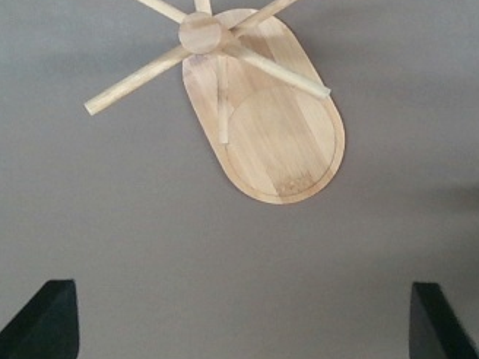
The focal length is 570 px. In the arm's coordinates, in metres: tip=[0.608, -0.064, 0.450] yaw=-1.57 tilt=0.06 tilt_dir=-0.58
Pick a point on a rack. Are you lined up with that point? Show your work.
Rack: at (267, 111)
Spot straight below the gripper: (257, 143)
Error right in the picture ≈ 0.013 m
Error up in the picture ≈ 0.034 m
Picture right, in the arm's axes = (cos(yaw), sin(yaw)) = (cos(-1.57), sin(-1.57)) = (0.001, -1.000)
Picture up, in the arm's axes = (-sin(yaw), cos(yaw)) = (1.000, 0.001)
Move = error right × picture right + error up × picture up = 0.013 × (0.001, -1.000) + 0.034 × (1.000, 0.001) = (0.034, -0.013) m
Goal = tip + move = (0.608, -0.064) + (0.034, -0.013) = (0.642, -0.077) m
Length of the move = √(0.034² + (-0.013)²) = 0.036 m
Lined up (within 0.02 m)? 0.036 ≥ 0.02, so no
